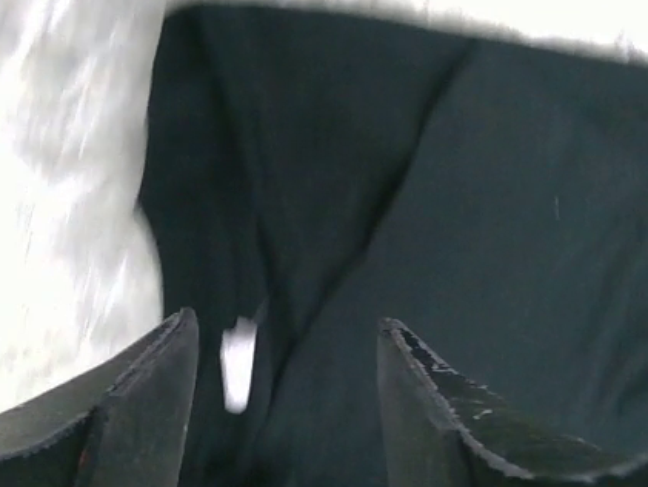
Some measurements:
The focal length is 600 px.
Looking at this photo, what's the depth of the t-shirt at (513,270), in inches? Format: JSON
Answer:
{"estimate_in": 10.9}
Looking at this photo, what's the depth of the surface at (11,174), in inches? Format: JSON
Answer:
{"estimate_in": 7.4}
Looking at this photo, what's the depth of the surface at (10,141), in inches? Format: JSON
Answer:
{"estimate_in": 7.2}
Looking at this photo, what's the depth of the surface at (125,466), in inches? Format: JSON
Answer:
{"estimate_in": 3.6}
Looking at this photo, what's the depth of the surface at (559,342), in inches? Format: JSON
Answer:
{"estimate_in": 12.2}
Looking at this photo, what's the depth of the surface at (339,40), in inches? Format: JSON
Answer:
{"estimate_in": 8.0}
